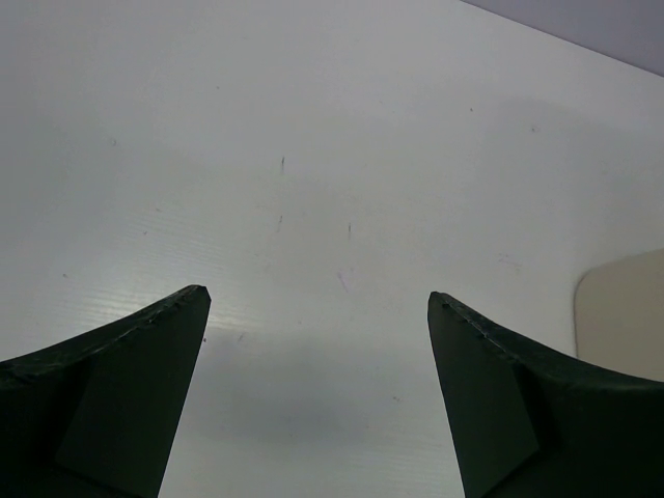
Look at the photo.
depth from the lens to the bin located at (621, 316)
0.365 meters
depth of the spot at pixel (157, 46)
0.363 meters
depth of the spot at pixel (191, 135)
0.354 meters
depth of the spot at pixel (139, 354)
0.100 meters
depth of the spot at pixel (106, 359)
0.085 meters
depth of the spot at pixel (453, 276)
0.392 meters
